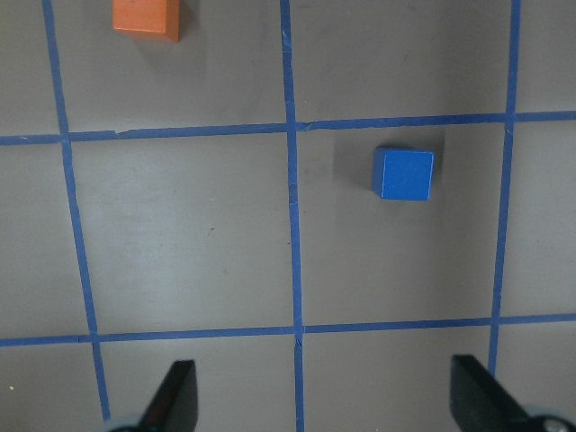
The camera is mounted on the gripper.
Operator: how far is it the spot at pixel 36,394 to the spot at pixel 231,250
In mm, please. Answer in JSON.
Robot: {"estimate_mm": 313}
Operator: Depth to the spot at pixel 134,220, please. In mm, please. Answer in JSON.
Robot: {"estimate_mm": 471}
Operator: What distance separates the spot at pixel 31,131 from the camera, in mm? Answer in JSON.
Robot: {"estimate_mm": 448}
